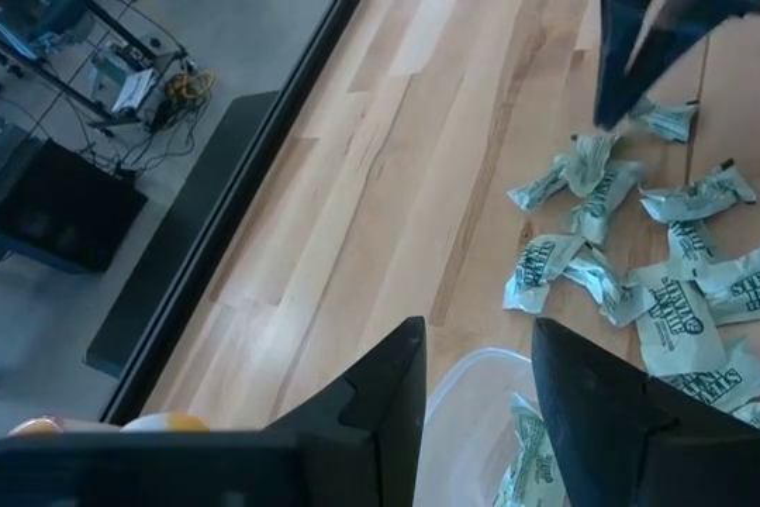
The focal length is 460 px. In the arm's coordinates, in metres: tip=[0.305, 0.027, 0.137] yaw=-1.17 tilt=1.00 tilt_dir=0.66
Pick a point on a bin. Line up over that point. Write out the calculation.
Bin: pixel (469, 421)
Going straight down, the gripper lands at: (571, 449)
Error right in the image ≈ -0.051 m
Error up in the image ≈ 0.018 m
Image right, in the arm's axes = (cos(yaw), sin(yaw)) = (cos(-1.17), sin(-1.17)) = (0.390, -0.921)
Image up, in the arm's axes = (-sin(yaw), cos(yaw)) = (0.921, 0.390)
Move = error right × image right + error up × image up = -0.051 × (0.390, -0.921) + 0.018 × (0.921, 0.390) = (-0.003, 0.054) m
Goal = tip + move = (0.305, 0.027) + (-0.003, 0.054) = (0.302, 0.081) m
Length of the move = √((-0.003)² + 0.054²) = 0.054 m
Already lined up (within 0.02 m)? 0.054 ≥ 0.02, so no
